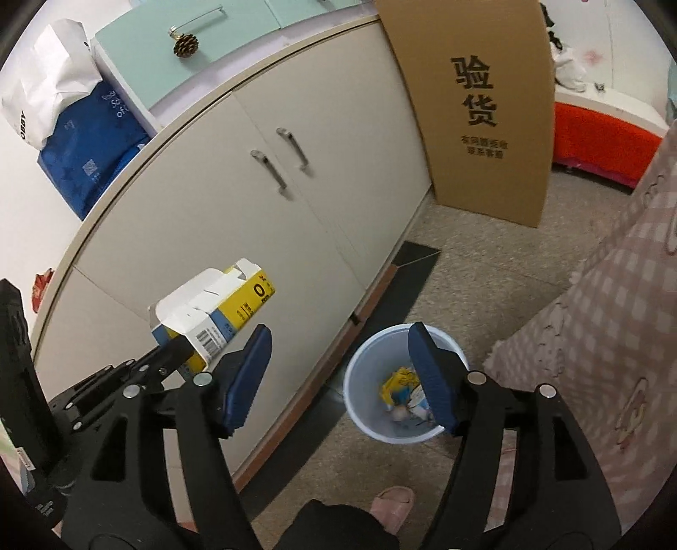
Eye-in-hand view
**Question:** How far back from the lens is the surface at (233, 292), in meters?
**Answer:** 0.171 m

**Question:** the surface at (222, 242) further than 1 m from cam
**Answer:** No

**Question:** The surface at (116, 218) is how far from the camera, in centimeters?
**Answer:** 27.0 cm

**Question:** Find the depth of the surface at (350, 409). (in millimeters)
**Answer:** 448 mm

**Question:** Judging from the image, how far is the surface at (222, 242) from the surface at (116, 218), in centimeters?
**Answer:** 19.4 cm

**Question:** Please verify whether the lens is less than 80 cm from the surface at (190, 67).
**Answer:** Yes

